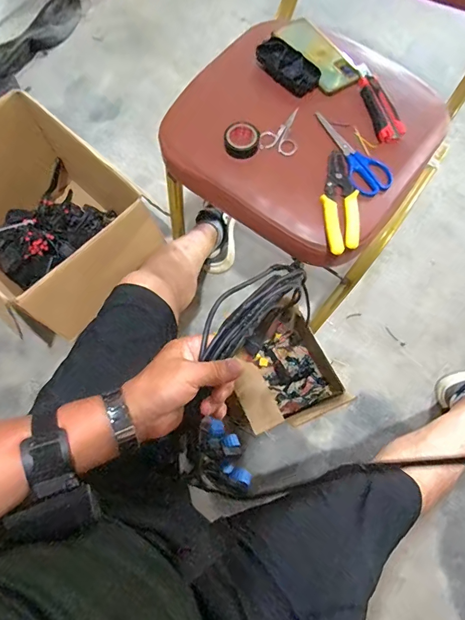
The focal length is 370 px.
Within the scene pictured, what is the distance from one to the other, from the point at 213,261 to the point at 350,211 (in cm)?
47.0

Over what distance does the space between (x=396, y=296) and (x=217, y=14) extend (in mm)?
1064

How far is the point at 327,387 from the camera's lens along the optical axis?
873 mm

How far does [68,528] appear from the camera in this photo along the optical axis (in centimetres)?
31.6

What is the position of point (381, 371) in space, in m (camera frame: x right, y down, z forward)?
(0.362, 0.148, 0.908)

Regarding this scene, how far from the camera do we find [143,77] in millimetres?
1177

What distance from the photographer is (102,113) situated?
113.4 centimetres

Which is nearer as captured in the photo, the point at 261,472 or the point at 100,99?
the point at 261,472

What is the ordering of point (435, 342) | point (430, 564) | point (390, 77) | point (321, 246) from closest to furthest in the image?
point (321, 246), point (390, 77), point (430, 564), point (435, 342)

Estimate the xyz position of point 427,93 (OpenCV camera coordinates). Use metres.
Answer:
(0.315, -0.350, 0.604)

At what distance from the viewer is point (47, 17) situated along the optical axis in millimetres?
1197

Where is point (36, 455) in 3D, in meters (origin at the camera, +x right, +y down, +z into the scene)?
(-0.161, 0.120, 0.308)

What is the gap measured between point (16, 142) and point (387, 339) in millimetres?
998

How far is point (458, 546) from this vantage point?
0.78 m

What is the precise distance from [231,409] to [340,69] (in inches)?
27.07

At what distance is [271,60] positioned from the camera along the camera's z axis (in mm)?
593

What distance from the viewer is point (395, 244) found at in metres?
1.02

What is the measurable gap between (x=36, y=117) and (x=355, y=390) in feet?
3.17

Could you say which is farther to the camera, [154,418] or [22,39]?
[22,39]

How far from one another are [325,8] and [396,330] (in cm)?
107.6

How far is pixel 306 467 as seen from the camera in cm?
83.1

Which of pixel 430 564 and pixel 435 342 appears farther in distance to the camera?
pixel 435 342

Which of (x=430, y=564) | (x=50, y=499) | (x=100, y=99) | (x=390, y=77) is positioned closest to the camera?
(x=50, y=499)
